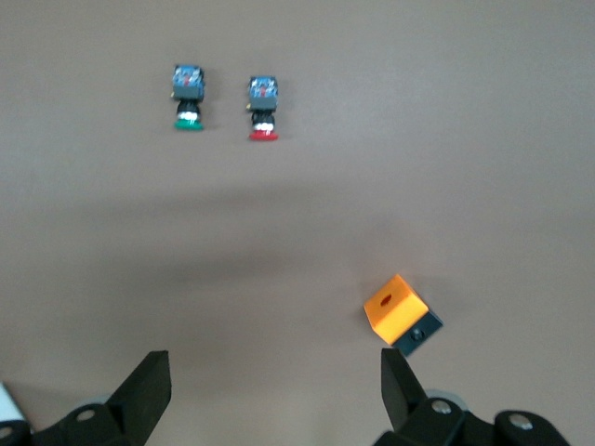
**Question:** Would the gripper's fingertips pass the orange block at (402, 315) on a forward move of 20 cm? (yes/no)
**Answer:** No.

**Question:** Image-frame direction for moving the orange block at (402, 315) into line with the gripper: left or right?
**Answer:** Left.

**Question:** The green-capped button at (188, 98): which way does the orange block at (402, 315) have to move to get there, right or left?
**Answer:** Left.

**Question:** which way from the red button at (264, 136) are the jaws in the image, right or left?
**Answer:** Right.

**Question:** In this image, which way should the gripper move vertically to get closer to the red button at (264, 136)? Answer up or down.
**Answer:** Up.

